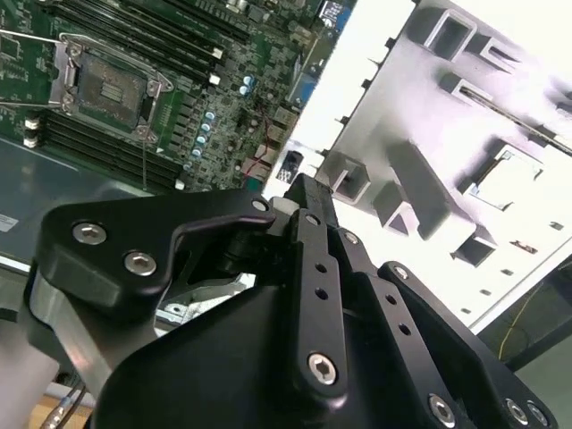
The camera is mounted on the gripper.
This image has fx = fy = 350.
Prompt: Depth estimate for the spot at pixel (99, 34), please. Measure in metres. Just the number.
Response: 0.302

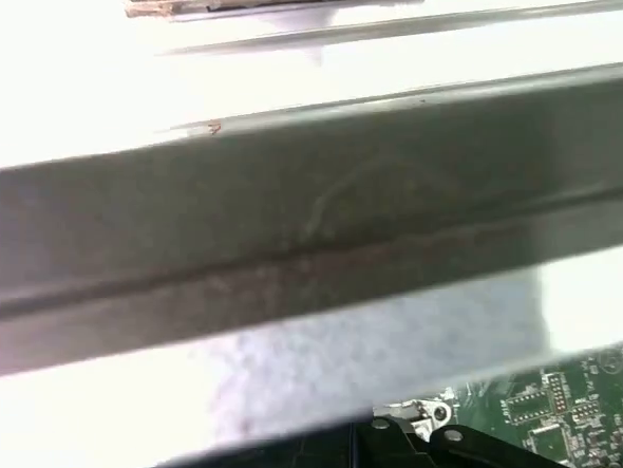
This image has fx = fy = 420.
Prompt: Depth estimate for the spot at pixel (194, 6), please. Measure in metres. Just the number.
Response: 0.209

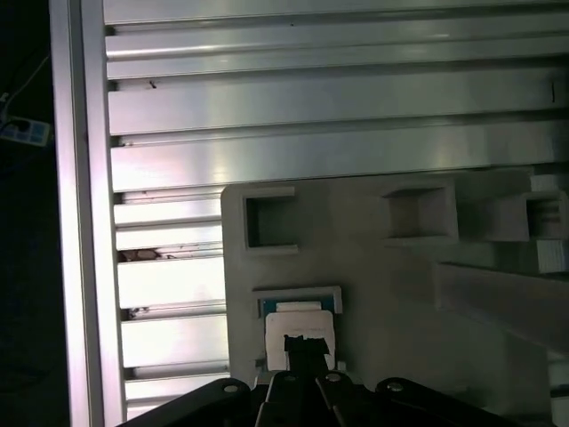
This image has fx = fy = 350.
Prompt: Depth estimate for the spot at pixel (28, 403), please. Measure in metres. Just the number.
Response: 1.026

